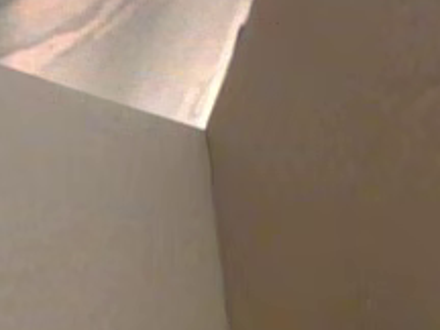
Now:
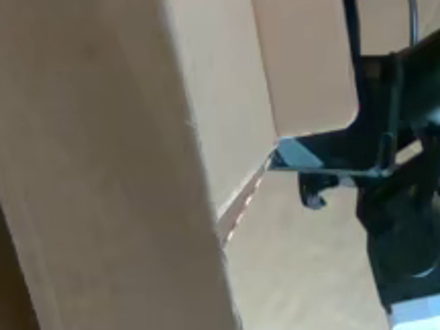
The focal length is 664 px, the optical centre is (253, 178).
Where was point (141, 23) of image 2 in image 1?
moved
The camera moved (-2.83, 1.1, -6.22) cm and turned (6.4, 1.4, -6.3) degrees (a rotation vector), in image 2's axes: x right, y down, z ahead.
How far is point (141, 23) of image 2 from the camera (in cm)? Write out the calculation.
Same point in image 1: it moved, so can't triangulate
Estimated depth ≈ 10.2 cm
